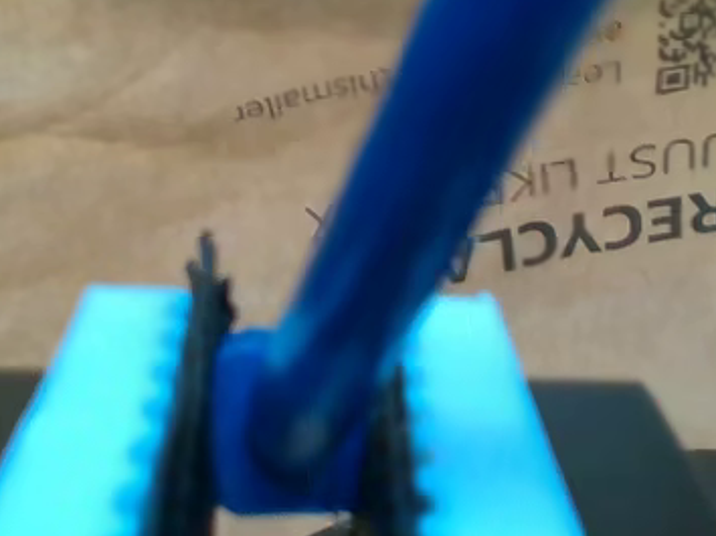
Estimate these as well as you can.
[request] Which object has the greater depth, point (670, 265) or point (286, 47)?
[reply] point (670, 265)
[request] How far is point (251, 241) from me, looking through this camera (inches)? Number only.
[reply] 9.6
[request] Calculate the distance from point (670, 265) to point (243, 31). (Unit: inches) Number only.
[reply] 4.2
